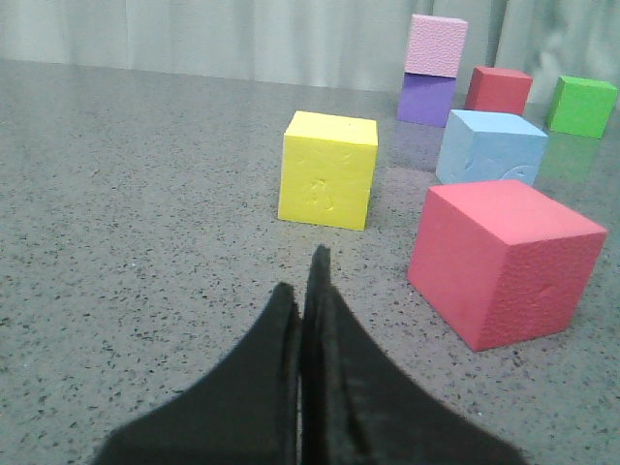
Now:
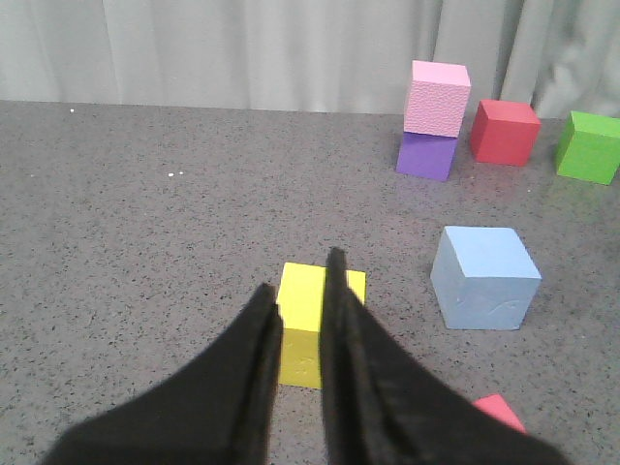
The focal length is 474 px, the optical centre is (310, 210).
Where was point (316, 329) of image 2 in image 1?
[330, 138]
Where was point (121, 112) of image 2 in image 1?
[130, 74]
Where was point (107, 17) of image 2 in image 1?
out of view
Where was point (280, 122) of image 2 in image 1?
[283, 89]
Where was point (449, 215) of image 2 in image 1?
hidden
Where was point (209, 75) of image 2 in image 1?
[217, 44]
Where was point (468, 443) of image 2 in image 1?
on the gripper
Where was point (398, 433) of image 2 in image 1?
on the gripper
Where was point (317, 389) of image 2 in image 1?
[326, 226]
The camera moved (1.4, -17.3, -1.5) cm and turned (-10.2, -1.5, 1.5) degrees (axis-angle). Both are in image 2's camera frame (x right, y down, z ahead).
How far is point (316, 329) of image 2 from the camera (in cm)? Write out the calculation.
In image 1: (330, 138)
Lens distortion: small
Without the rotation = (330, 138) rotated by (10.2, 1.5, -1.5) degrees = (341, 47)
Disparity in y = 47 - 329 = -282 px
Pixels from centre = 47 - 210 = -163 px
Depth = (focal length × move down - pixels from centre × move ahead) / disparity = (474 × (-17.3) - (-163) × (-1.5)) / (-282) = (-8200.2 - 244.5) / (-282) = -8444.7 / (-282) = 29.9 cm
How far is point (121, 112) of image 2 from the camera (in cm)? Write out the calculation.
In image 1: (130, 74)
Lens distortion: small
Without the rotation = (130, 74) rotated by (10.2, 1.5, -1.5) degrees = (127, -16)
Disparity in y = -16 - 112 = -128 px
Pixels from centre = -16 - 210 = -226 px
Depth = (focal length × move down - pixels from centre × move ahead) / disparity = (474 × (-17.3) - (-226) × (-1.5)) / (-128) = (-8200.2 - 339) / (-128) = -8539.2 / (-128) = 66.7 cm
